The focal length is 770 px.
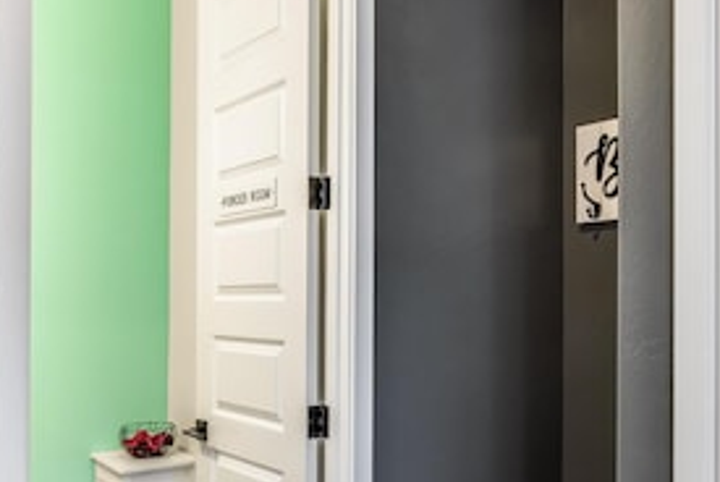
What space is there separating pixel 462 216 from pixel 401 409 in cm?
59

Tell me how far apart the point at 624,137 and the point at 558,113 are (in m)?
1.17

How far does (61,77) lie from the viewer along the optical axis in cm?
336

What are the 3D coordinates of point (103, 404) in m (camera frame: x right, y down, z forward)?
(-1.05, 0.70, 3.36)

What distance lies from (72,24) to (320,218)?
1.80 m

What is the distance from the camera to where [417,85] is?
7.27 ft

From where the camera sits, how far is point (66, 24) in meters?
3.38

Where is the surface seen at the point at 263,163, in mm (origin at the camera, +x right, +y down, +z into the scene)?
(-270, -220, 2379)

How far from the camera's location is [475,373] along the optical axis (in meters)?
2.27

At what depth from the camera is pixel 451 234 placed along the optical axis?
7.40 feet

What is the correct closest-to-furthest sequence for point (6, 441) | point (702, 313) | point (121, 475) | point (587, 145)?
point (702, 313) < point (6, 441) < point (587, 145) < point (121, 475)

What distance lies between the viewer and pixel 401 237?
216 centimetres

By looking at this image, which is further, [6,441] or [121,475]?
[121,475]

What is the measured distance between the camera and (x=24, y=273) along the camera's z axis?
158 centimetres

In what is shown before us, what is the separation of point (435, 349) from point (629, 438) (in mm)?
920

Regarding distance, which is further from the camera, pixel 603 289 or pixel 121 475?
pixel 121 475

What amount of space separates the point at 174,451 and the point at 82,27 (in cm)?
177

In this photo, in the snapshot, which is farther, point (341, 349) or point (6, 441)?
point (341, 349)

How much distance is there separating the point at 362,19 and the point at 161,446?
78.3 inches

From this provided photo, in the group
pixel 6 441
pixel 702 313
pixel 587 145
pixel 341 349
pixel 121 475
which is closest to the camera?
pixel 702 313

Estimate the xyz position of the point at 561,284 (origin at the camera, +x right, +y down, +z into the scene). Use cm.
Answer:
(67, 15, 249)

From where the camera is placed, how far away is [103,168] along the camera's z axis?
3.42m

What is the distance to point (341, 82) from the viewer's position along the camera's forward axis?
2119 millimetres
